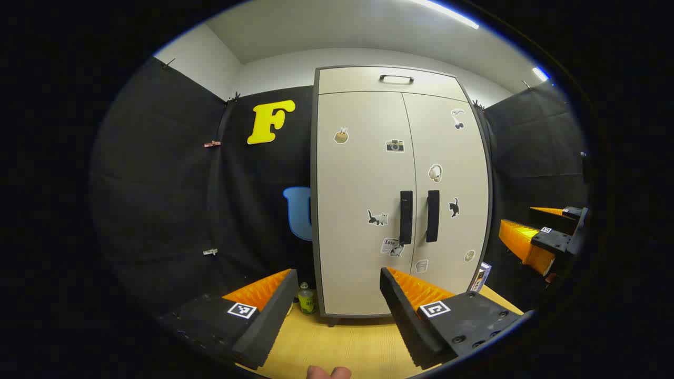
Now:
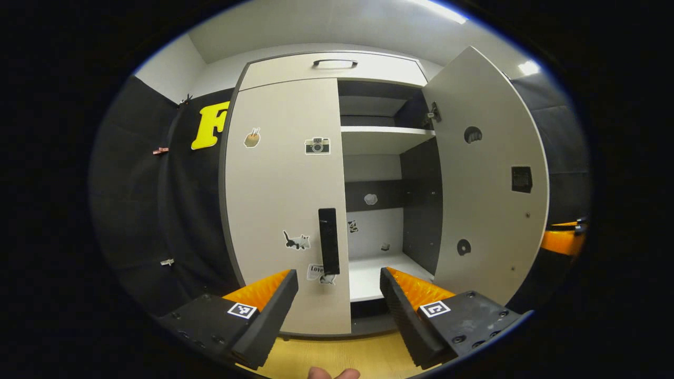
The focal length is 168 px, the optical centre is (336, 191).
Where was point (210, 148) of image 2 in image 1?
[267, 144]
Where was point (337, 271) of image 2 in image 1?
[408, 241]
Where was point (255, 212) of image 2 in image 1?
[344, 195]
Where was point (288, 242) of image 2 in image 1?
[371, 219]
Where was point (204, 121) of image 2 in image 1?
[259, 119]
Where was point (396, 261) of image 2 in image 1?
hidden
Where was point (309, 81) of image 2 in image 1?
[381, 93]
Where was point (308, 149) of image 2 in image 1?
[388, 148]
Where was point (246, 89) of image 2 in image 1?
[325, 93]
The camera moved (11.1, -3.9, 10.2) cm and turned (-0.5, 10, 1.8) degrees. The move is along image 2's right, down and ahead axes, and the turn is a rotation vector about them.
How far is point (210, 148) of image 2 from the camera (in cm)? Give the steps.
Same point in image 1: (267, 144)
Lens distortion: too large to triangulate
Estimated depth ≈ 63.2 cm
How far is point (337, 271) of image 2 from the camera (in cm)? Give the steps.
Same point in image 1: (408, 241)
Lens distortion: too large to triangulate
Estimated depth ≈ 28.1 cm
